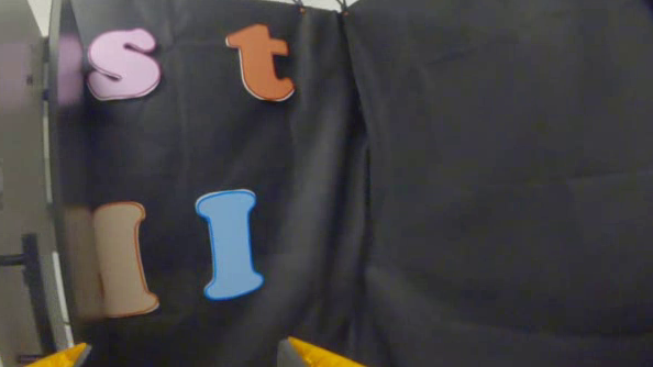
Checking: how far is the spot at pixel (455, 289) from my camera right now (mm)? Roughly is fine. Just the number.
798

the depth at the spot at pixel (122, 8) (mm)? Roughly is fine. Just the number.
741

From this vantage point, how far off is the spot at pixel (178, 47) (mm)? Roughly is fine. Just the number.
812

